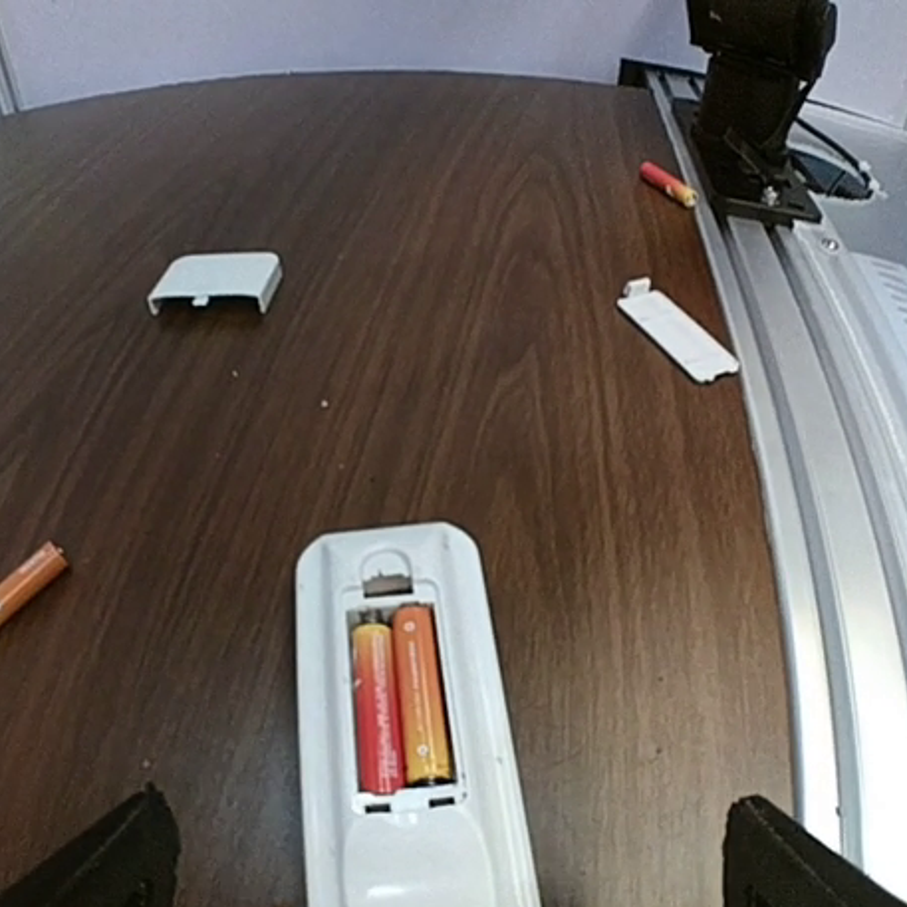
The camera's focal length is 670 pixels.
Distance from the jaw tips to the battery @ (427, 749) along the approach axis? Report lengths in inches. Around 1.6 inches to go.
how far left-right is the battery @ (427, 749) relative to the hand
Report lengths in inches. 0.2 inches left, more or less.
